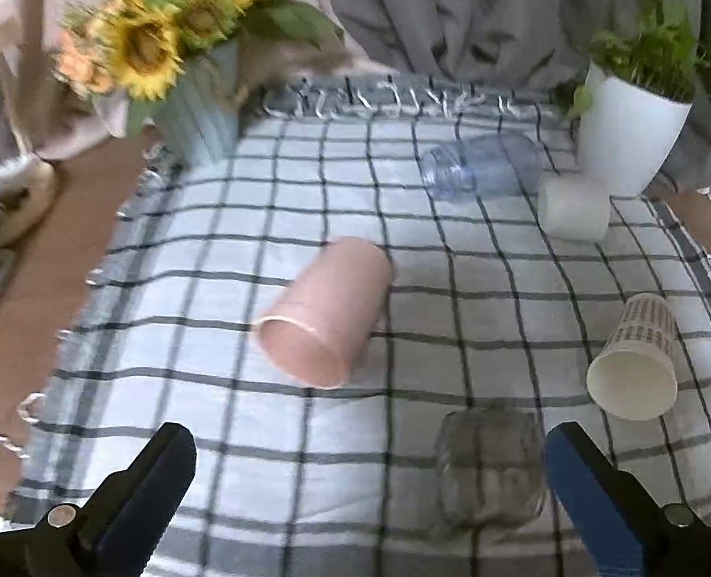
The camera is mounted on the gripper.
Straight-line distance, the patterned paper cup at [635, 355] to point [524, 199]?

257 millimeters.

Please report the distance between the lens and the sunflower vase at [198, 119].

471 millimeters.

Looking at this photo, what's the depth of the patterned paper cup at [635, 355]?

254 millimeters.

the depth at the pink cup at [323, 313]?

279 millimeters.

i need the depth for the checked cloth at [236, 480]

269 millimeters.

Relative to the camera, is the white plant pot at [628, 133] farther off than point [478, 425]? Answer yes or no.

Yes.

